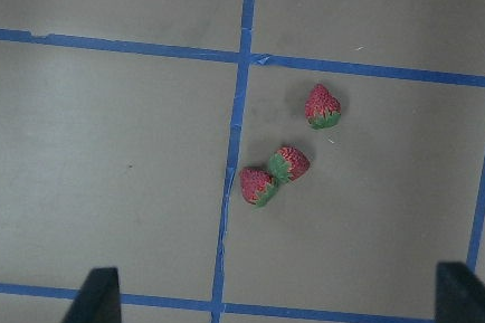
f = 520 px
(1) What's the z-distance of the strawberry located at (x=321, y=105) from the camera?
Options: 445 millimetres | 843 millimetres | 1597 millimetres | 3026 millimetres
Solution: 445 millimetres
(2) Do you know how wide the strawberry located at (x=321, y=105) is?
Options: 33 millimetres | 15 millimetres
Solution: 33 millimetres
